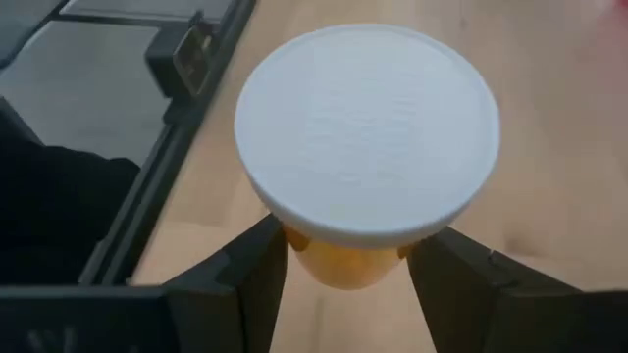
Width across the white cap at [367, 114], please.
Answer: approximately 4.3 cm
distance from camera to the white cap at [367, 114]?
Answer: approximately 5.4 cm
